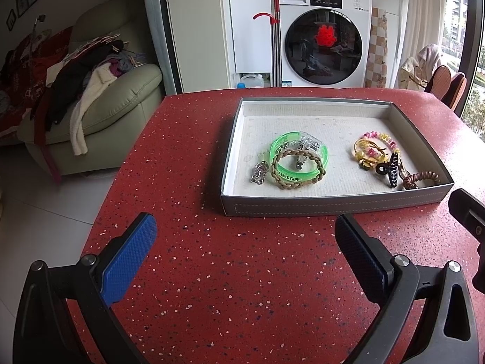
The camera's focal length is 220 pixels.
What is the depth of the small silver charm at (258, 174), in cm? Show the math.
Actual size ≈ 3.0 cm
Edge pixels: (256, 183), (263, 160)
Apparent size = √((263 − 256)² + (183 − 160)²) = 24 px
Depth = focal length × actual size ÷ apparent size = 220 × 3.0 ÷ 24 = 27.5 cm
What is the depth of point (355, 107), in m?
0.35
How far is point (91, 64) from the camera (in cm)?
81.3
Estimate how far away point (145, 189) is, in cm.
26.3
